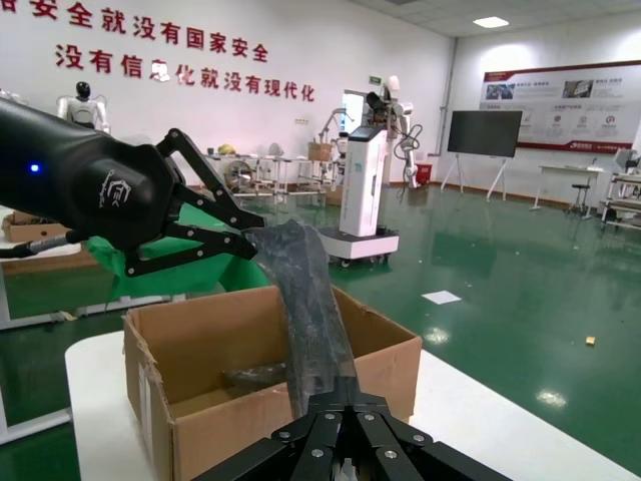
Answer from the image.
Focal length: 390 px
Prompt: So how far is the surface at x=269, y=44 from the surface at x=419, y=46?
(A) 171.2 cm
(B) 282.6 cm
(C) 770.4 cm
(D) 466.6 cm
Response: B

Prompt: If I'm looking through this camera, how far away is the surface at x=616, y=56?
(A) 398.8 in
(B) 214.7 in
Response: B

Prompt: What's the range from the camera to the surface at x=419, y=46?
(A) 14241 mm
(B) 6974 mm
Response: B

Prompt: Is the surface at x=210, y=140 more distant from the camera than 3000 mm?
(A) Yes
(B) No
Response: A

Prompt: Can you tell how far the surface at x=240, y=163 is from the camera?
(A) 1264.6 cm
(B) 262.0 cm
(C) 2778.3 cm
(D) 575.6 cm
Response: D

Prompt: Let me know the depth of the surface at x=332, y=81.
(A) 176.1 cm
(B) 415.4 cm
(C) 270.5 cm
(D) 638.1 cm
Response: D

